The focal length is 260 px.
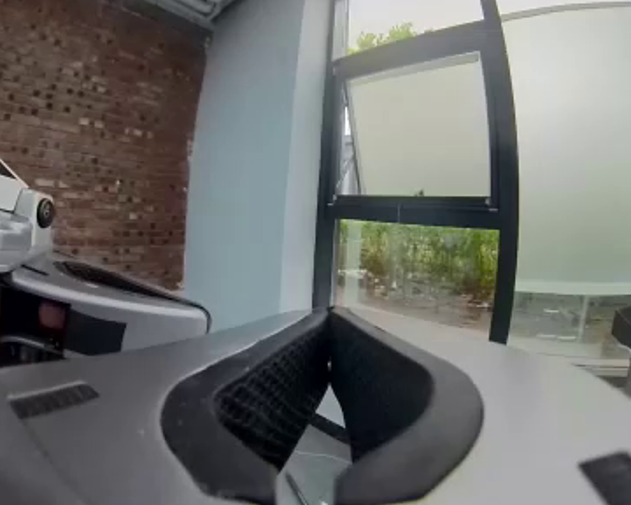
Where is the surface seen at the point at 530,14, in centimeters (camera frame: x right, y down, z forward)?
(93.9, -95.6, 63.2)

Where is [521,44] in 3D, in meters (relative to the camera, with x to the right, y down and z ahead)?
(0.877, -0.816, 0.701)

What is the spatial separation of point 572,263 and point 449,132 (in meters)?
0.754

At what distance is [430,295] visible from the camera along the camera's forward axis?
120.5 cm

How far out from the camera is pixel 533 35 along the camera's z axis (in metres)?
0.657

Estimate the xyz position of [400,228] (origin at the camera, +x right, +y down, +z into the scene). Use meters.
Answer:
(0.414, -0.105, 1.263)

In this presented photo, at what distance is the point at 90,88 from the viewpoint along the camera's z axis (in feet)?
3.979

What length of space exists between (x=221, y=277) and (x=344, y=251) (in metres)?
0.768

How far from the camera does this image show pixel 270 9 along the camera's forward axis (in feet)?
4.005

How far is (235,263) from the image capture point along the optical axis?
60.09 inches

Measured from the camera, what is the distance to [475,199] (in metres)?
0.937

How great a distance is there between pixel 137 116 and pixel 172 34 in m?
0.728

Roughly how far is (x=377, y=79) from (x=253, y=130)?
2.490 feet

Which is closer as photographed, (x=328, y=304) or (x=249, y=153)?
(x=249, y=153)

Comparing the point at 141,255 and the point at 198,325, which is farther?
the point at 141,255

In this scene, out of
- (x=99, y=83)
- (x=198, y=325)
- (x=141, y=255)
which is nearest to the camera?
(x=198, y=325)

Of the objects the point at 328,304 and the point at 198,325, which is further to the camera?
the point at 328,304

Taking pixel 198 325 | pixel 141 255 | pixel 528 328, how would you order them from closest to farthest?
1. pixel 198 325
2. pixel 528 328
3. pixel 141 255

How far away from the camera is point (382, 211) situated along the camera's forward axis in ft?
3.974

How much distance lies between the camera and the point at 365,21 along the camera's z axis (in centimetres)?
114.4

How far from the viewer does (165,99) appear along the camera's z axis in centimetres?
161.1

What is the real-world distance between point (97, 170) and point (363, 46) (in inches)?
72.95

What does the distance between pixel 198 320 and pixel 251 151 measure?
1.394m
